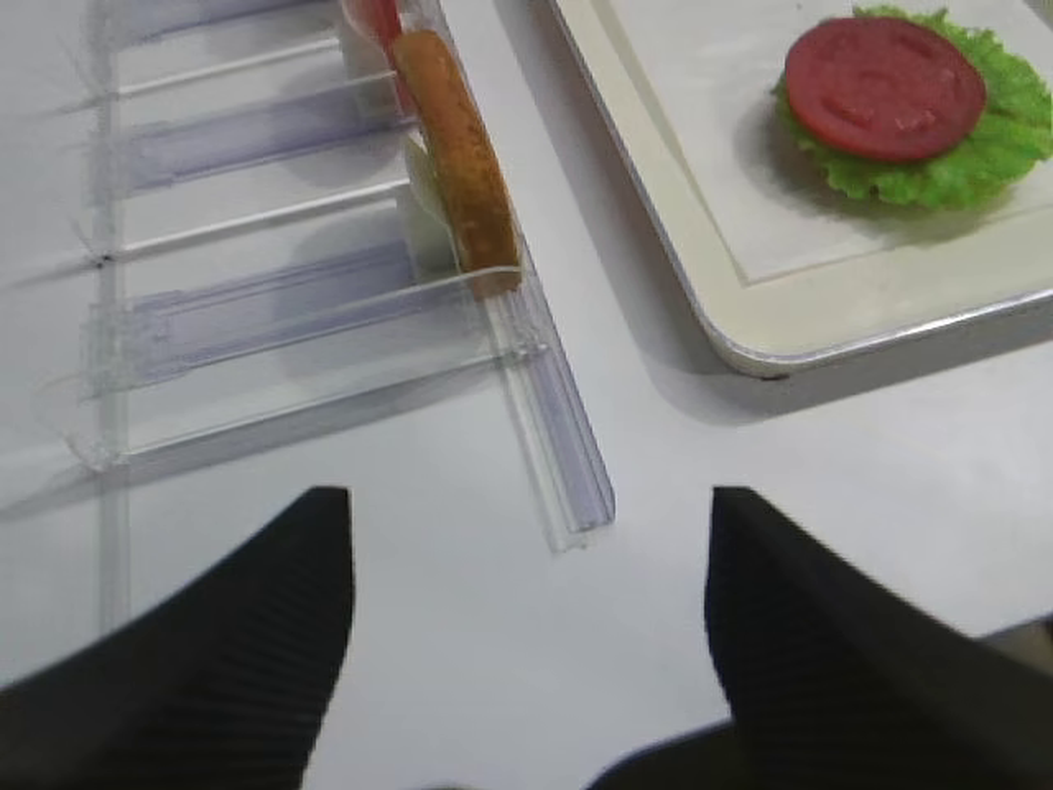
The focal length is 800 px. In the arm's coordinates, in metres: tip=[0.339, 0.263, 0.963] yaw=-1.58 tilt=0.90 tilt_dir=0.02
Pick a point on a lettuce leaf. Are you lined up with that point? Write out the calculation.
Lettuce leaf: pixel (971, 157)
Going straight down, the gripper lands at: (544, 695)
Offset right in the image ~ 0.180 m
Offset up in the image ~ 0.203 m
Image right, in the arm's axes = (cos(yaw), sin(yaw)) = (cos(-1.58), sin(-1.58)) = (-0.009, -1.000)
Image up, in the arm's axes = (-sin(yaw), cos(yaw)) = (1.000, -0.009)
Move = offset right * image right + offset up * image up = 0.180 * (-0.009, -1.000) + 0.203 * (1.000, -0.009) = (0.201, -0.182) m
New position = tip + move = (0.339, 0.263) + (0.201, -0.182) = (0.540, 0.081) m
Distance to move = sqrt(0.201**2 + (-0.182)**2) = 0.271 m
Lined up (within 0.02 m)? 0.271 >= 0.02, so no
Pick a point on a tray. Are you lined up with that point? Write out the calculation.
Tray: pixel (714, 272)
Going straight down, the gripper lands at: (544, 695)
Offset right in the image ~ 0.074 m
Offset up in the image ~ 0.165 m
Image right, in the arm's axes = (cos(yaw), sin(yaw)) = (cos(-1.58), sin(-1.58)) = (-0.009, -1.000)
Image up, in the arm's axes = (-sin(yaw), cos(yaw)) = (1.000, -0.009)
Move = offset right * image right + offset up * image up = 0.074 * (-0.009, -1.000) + 0.165 * (1.000, -0.009) = (0.164, -0.075) m
New position = tip + move = (0.339, 0.263) + (0.164, -0.075) = (0.503, 0.188) m
Distance to move = sqrt(0.164**2 + (-0.075)**2) = 0.180 m
Lined up (within 0.02 m)? 0.180 >= 0.02, so no
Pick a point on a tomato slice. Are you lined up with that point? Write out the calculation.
Tomato slice: pixel (884, 89)
Going straight down, the gripper lands at: (544, 695)
Offset right in the image ~ 0.151 m
Offset up in the image ~ 0.237 m
Image right, in the arm's axes = (cos(yaw), sin(yaw)) = (cos(-1.58), sin(-1.58)) = (-0.009, -1.000)
Image up, in the arm's axes = (-sin(yaw), cos(yaw)) = (1.000, -0.009)
Move = offset right * image right + offset up * image up = 0.151 * (-0.009, -1.000) + 0.237 * (1.000, -0.009) = (0.236, -0.153) m
New position = tip + move = (0.339, 0.263) + (0.236, -0.153) = (0.575, 0.110) m
Distance to move = sqrt(0.236**2 + (-0.153)**2) = 0.281 m
Lined up (within 0.02 m)? 0.281 >= 0.02, so no
